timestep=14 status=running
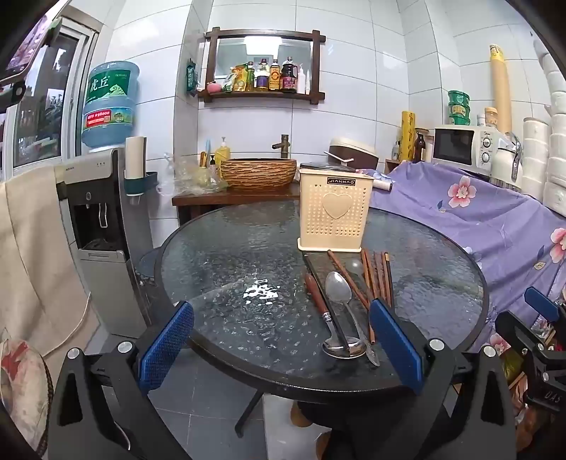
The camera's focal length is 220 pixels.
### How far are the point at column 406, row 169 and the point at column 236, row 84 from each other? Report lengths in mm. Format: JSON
{"result_mm": 1119}

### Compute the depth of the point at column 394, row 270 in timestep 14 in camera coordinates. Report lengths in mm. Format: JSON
{"result_mm": 365}

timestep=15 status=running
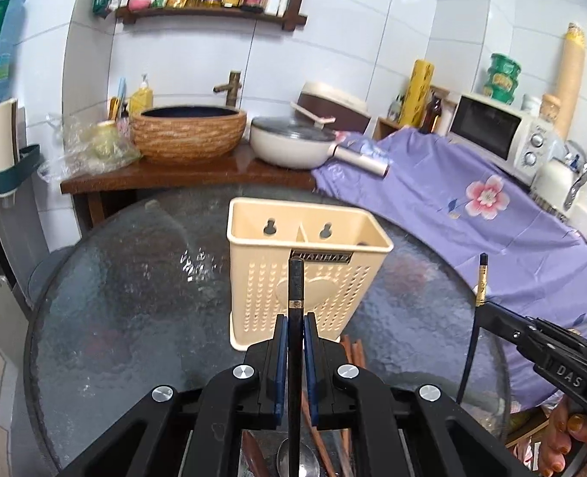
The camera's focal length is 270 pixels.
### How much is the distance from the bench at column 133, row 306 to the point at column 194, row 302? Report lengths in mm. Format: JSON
{"result_mm": 85}

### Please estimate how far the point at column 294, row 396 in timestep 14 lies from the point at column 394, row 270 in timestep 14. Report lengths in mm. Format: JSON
{"result_mm": 296}

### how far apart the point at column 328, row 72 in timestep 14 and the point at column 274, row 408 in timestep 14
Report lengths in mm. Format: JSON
{"result_mm": 1826}

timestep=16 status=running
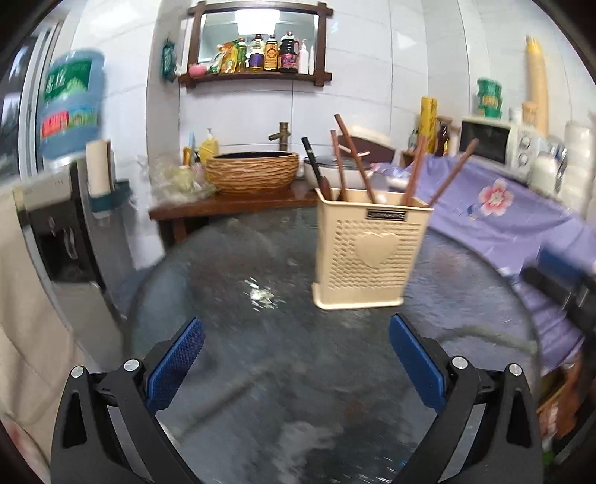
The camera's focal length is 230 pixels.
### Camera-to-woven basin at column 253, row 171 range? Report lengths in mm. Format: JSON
{"result_mm": 734}

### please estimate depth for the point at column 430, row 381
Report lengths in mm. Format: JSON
{"result_mm": 64}

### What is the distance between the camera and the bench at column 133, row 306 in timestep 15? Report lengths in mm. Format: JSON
{"result_mm": 292}

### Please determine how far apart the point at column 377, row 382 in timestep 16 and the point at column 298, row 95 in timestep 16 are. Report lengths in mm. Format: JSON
{"result_mm": 1218}

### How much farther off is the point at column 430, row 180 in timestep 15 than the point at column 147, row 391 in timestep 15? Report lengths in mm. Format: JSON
{"result_mm": 638}

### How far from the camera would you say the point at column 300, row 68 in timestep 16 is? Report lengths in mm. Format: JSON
{"result_mm": 841}

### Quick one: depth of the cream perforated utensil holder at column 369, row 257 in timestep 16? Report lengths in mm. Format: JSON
{"result_mm": 271}

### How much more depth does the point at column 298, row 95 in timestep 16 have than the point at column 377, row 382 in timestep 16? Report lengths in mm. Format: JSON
{"result_mm": 774}

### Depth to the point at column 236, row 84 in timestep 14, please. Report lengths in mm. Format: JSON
{"result_mm": 1005}

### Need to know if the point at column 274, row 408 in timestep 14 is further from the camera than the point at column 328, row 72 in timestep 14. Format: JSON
{"result": false}

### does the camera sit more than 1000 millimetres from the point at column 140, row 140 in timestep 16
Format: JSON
{"result": false}

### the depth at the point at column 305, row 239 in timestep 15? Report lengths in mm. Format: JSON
{"result_mm": 265}

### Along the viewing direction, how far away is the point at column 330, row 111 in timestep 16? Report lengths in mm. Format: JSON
{"result_mm": 1047}

